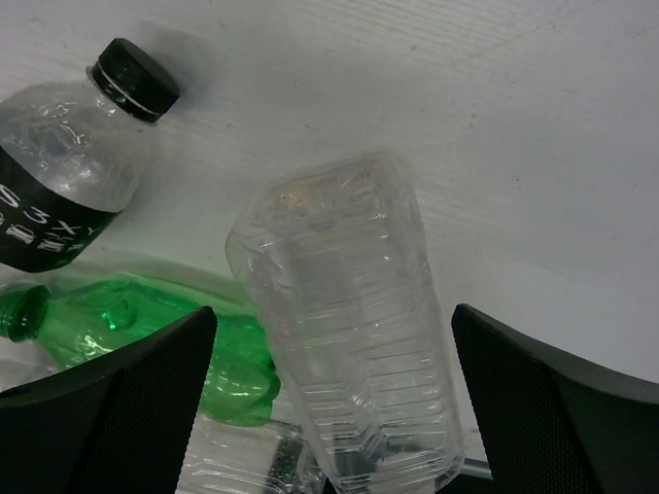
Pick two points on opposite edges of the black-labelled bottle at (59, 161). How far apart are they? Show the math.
True span ≈ 10.6 cm
Edges: (10, 266), (118, 39)
Span in pixels = √((118 − 10)² + (266 − 39)²) = 251 px
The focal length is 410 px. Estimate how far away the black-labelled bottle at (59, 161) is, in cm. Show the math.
Distance from the camera = focal length × true span ÷ span in pixels = 410 × 10.6 ÷ 251 = 17.3 cm
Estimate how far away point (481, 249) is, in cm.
23.5
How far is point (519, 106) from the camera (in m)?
0.20
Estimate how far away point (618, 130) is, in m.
0.20
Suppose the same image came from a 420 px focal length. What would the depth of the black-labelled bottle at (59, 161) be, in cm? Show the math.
Distance from the camera = focal length × true span ÷ span in pixels = 420 × 10.6 ÷ 251 = 17.7 cm
